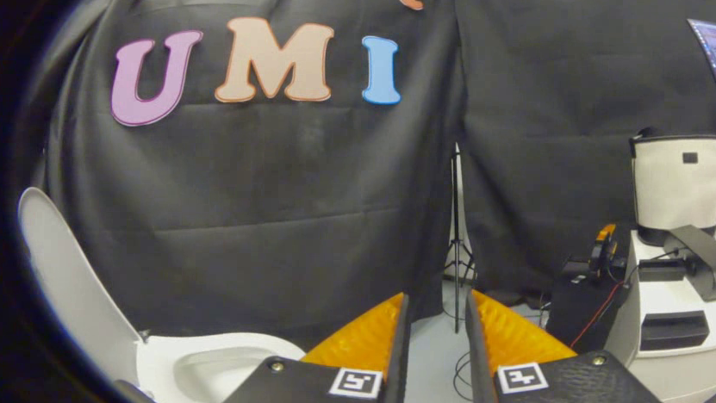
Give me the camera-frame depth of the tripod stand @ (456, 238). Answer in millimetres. 1176 mm
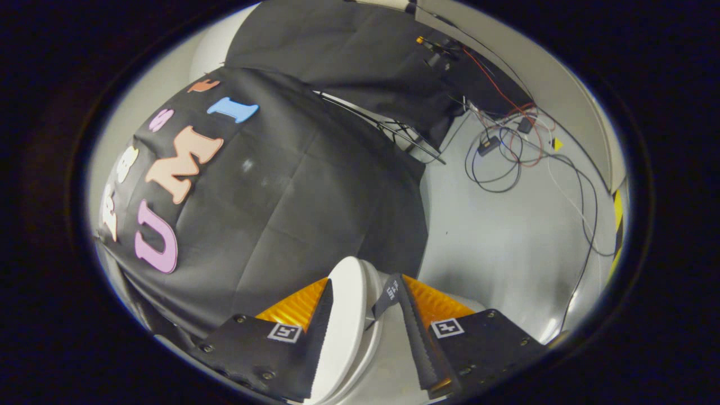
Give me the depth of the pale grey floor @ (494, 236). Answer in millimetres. 478 mm
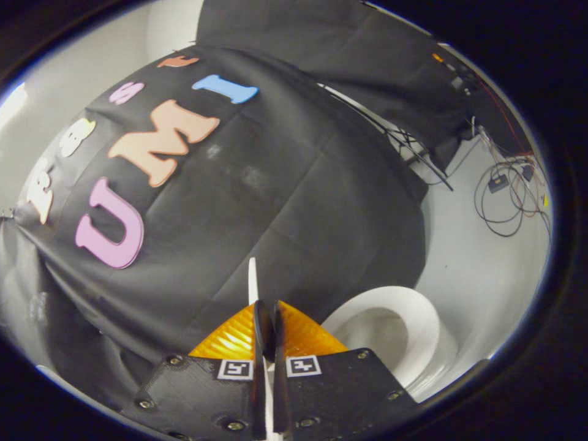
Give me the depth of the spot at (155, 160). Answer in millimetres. 564 mm
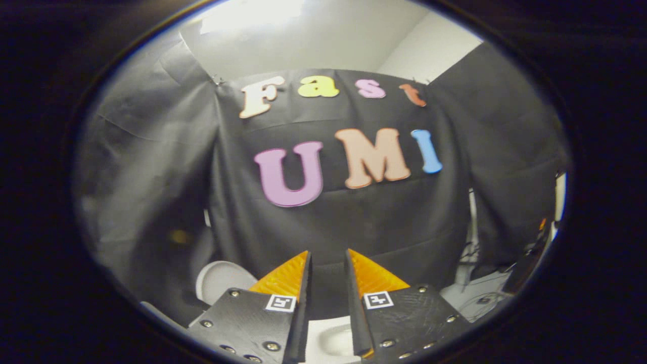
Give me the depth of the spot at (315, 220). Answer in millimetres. 713 mm
